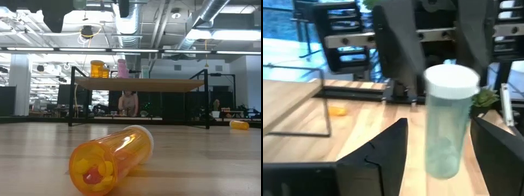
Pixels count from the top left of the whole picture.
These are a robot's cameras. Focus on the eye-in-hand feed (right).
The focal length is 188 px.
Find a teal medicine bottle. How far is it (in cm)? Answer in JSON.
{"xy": [447, 132], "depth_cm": 9.1}
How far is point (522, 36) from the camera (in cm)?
17.1
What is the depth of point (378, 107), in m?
0.66
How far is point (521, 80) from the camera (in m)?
3.69
